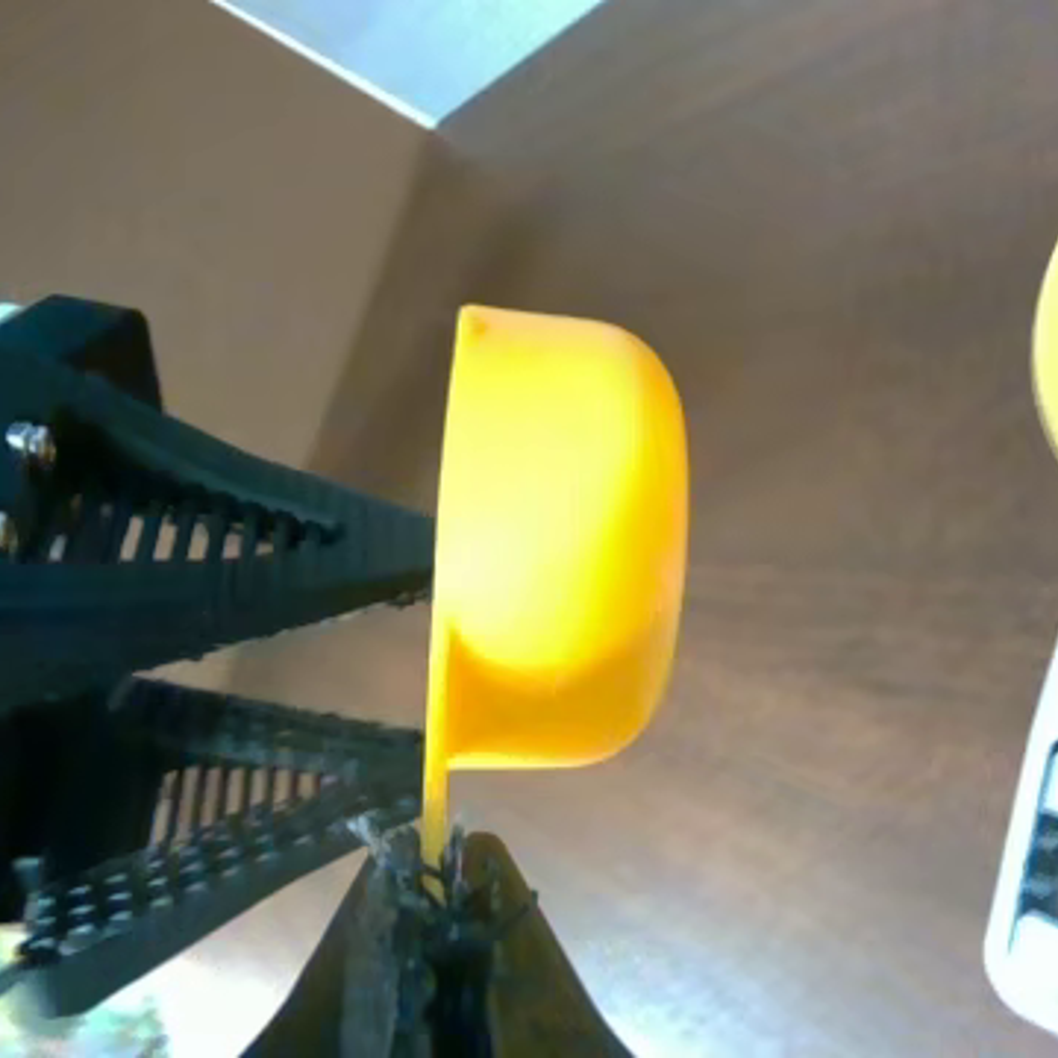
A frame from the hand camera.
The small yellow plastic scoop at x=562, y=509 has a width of 2.7 centimeters.
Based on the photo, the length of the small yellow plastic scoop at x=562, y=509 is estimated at 5.0 centimeters.
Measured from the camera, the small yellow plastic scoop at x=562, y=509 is 10.0 centimeters away.
